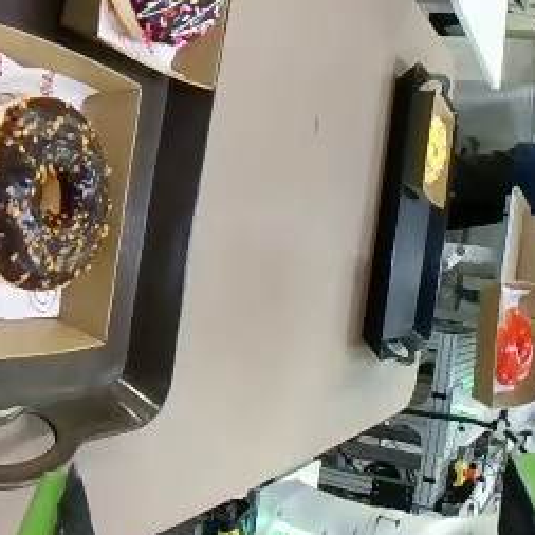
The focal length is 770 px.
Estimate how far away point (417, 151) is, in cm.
100.0
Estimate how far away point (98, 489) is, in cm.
47.9
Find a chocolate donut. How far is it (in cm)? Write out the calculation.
Position in the image: (34, 168)
Opposite edges: (32, 98), (32, 288)
Size in pixels = 288 - 98 = 190 px
True size ≈ 8.9 cm
Depth = focal length × true size / size in pixels = 770 × 8.9 / 190 = 36.1 cm
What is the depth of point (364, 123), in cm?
91.0
